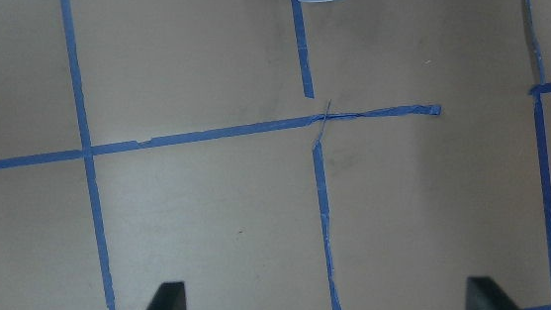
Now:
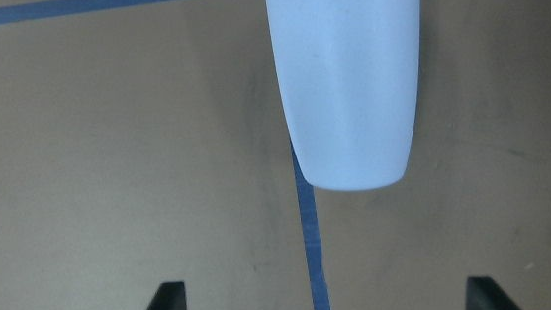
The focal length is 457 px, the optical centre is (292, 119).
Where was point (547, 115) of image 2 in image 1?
out of view
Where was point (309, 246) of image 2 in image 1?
[300, 49]
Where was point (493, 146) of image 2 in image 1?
out of view
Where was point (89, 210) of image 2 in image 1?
[176, 28]
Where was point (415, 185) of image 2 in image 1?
[361, 14]
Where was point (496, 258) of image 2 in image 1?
[408, 57]
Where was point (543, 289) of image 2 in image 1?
[436, 75]
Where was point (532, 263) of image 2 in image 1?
[430, 60]
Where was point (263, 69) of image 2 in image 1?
out of view
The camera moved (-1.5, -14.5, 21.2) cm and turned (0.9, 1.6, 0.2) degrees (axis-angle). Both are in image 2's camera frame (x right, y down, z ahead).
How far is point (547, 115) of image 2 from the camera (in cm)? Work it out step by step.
Match in image 1: out of view, so can't triangulate
Depth by eye ≈ 28.0 cm
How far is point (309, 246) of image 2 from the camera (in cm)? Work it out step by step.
Match in image 1: (300, 49)
Lens distortion: small
Without the rotation = (300, 49) rotated by (-0.9, -1.6, -0.2) degrees = (287, 56)
Shift in y = 56 - 246 = -190 px
Pixels from centre = 56 - 119 = -63 px
Depth = (focal length · move down - pixels from centre · move ahead) / shift = (457 · (-14.5) - (-63) · 21.2) / (-190) = (-6626.5 - (-1335.6)) / (-190) = -5290.9 / (-190) = 27.8 cm
